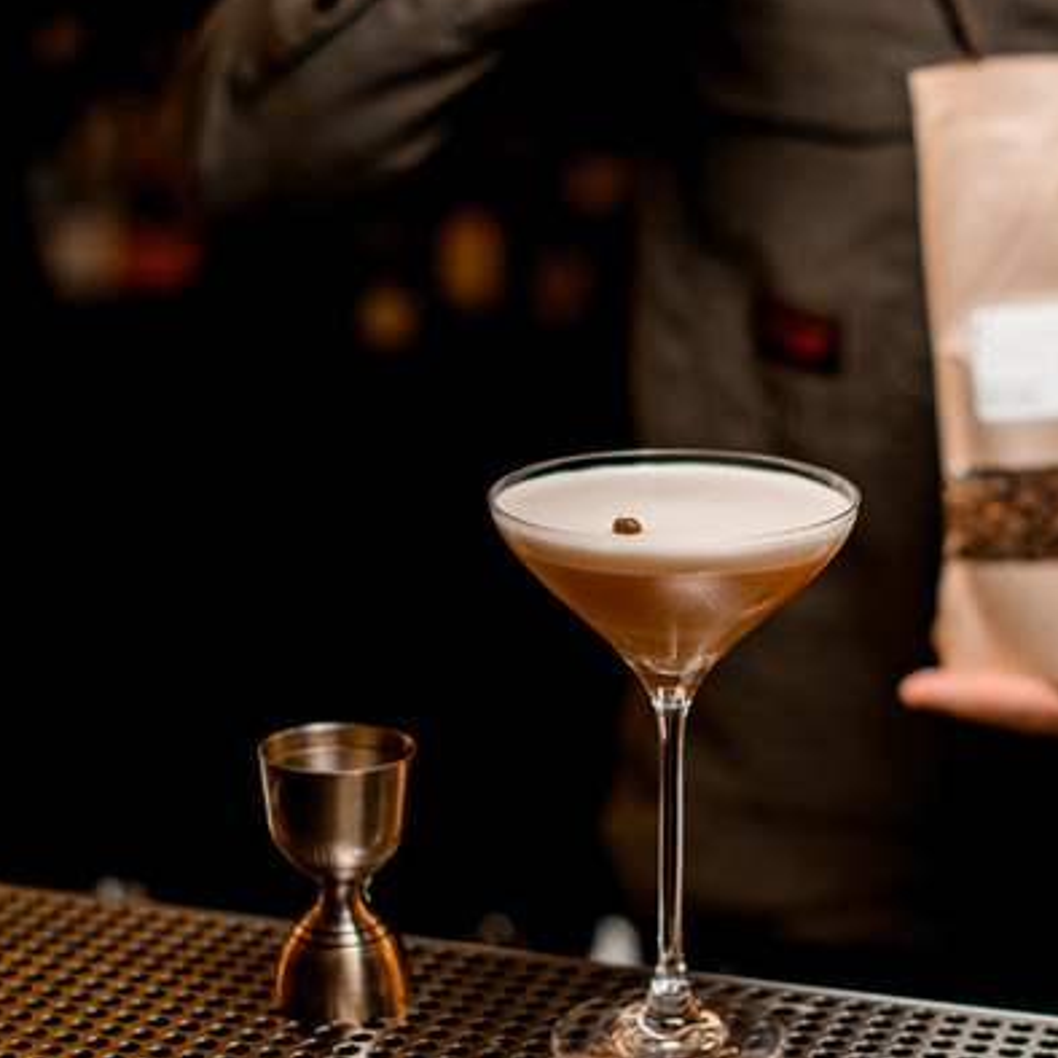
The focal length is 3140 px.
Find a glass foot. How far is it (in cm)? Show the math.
Pixel: (664, 1053)
Edge pixels: (557, 1043), (780, 1051)
Apparent span = sqrt((780 - 557)^2 + (1051 - 1043)^2) = 223 px
Real span: about 6.5 cm
Depth = focal length * real span / apparent span = 3140 * 6.5 / 223 = 91.5 cm
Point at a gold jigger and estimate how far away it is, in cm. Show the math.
Pixel: (339, 855)
Edge pixels: (334, 723), (345, 1021)
Apparent span = sqrt((345 - 334)^2 + (1021 - 723)^2) = 298 px
Real span: about 8.9 cm
Depth = focal length * real span / apparent span = 3140 * 8.9 / 298 = 93.8 cm
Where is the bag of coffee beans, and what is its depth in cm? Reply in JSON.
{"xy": [1056, 345], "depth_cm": 107.4}
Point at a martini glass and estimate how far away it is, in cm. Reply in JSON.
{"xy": [672, 635], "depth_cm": 91.0}
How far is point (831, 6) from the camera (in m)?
1.286
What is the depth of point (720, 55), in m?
1.311
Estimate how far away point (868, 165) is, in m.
1.288
